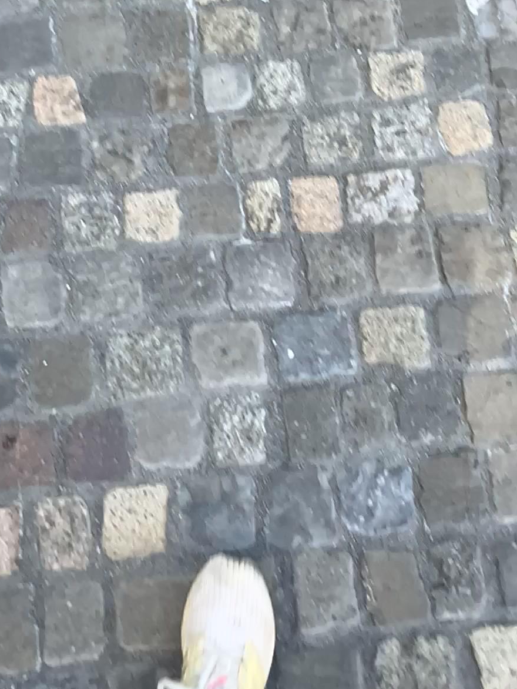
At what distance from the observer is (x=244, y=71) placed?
4.63 ft

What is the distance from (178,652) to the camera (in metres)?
1.18

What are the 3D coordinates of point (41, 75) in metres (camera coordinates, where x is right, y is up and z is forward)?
(-0.33, 0.41, 1.38)

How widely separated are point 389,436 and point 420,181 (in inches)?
15.3

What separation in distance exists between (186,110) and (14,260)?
342 mm

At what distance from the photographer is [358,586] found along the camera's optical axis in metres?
1.21

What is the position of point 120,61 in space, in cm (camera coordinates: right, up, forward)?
(-21, 43, 140)

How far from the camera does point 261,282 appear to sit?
1319 millimetres

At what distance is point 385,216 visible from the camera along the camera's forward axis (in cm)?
137

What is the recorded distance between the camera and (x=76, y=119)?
1363 millimetres

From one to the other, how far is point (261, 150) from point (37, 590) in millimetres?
684

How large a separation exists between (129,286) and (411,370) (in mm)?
406

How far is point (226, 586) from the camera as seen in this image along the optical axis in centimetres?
116

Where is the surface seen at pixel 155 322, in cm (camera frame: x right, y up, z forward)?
(-14, 3, 129)

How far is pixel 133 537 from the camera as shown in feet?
3.97

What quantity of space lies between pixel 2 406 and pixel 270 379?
0.36 m

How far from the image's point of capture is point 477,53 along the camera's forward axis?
4.77ft
